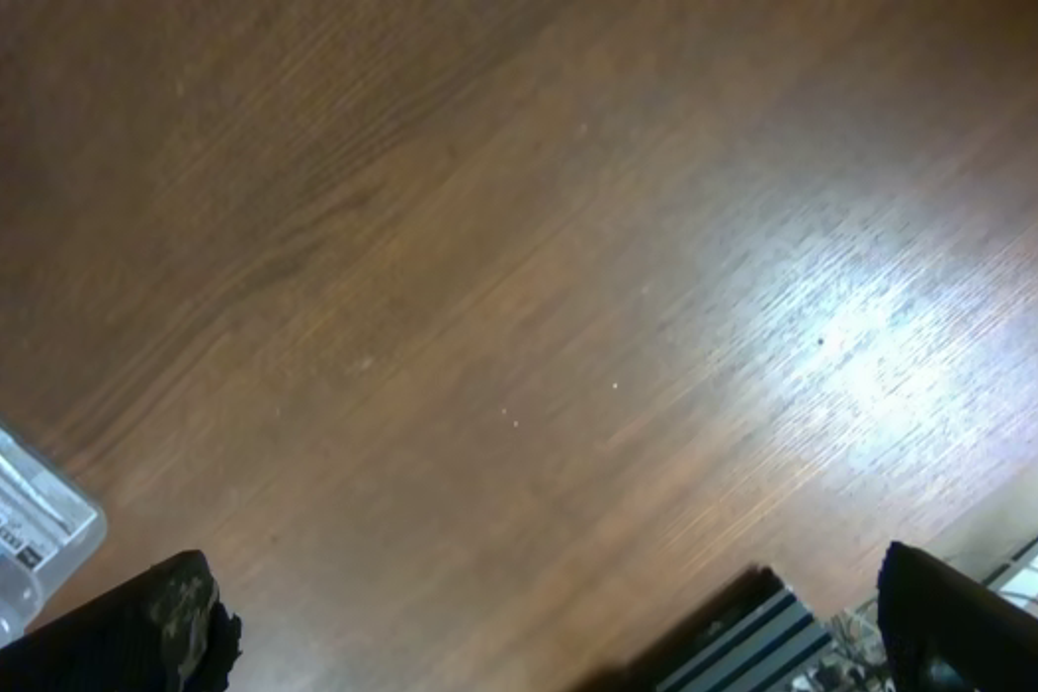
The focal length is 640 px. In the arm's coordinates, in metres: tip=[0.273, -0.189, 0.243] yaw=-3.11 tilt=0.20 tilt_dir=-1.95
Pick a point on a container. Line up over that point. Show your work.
Container: at (0, 524)
Spot straight below the gripper: (488, 303)
Gap right in the picture: about -0.224 m
Gap up in the picture: about -0.091 m
Picture right, in the arm's axes = (cos(yaw), sin(yaw)) = (cos(-3.11), sin(-3.11)) = (-1.000, -0.032)
Picture up, in the arm's axes = (-sin(yaw), cos(yaw)) = (0.032, -1.000)
Move = gap right * picture right + gap up * picture up = -0.224 * (-1.000, -0.032) + (-0.091) * (0.032, -1.000) = (0.221, 0.098) m
New position = tip + move = (0.273, -0.189) + (0.221, 0.098) = (0.494, -0.091) m
Distance to move = sqrt(0.221^2 + 0.098^2) = 0.242 m
Lined up to begin with (within 0.02 m)? 0.242 >= 0.02, so no
